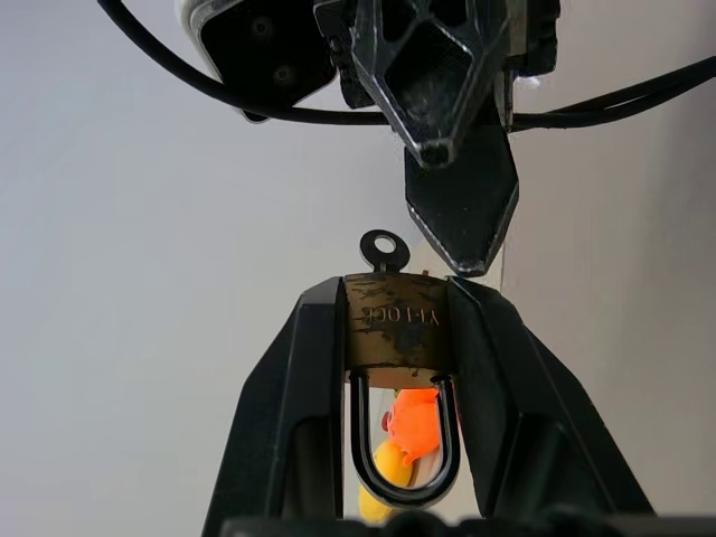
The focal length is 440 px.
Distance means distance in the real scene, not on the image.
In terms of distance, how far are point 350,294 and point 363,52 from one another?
0.156 ft

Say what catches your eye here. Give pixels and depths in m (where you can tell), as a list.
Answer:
- small key (385,247)
- brass padlock (394,324): 0.089 m

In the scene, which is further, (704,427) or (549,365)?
(704,427)

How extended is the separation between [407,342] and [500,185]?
4.7cm

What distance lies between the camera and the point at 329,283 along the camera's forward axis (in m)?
0.098

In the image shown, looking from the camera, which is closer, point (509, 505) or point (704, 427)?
point (509, 505)

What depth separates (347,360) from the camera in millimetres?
86

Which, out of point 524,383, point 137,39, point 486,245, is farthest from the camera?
point 137,39

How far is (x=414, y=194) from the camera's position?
0.364 feet

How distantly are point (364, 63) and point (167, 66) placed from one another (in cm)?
10.2

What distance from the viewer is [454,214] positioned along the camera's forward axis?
107mm

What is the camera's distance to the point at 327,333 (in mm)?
75

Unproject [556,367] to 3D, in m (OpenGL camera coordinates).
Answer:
(0.032, -0.016, -0.069)

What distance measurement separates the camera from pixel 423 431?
436mm

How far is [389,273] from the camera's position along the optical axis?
100 millimetres

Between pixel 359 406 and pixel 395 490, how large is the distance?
0.017 metres

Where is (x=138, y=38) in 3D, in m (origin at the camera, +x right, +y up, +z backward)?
(-0.070, 0.074, -0.140)

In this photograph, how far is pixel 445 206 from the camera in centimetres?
10.8
